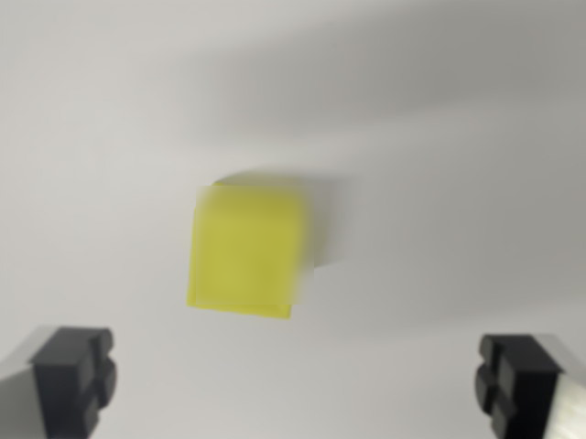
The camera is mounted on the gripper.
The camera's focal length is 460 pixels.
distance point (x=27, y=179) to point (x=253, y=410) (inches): 8.0
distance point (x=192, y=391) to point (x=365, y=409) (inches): 4.5
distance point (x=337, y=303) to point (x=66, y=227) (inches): 6.8
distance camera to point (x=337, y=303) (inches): 11.5
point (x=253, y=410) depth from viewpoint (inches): 12.2
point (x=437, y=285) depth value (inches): 11.4
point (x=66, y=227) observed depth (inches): 11.2
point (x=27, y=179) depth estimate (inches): 11.0
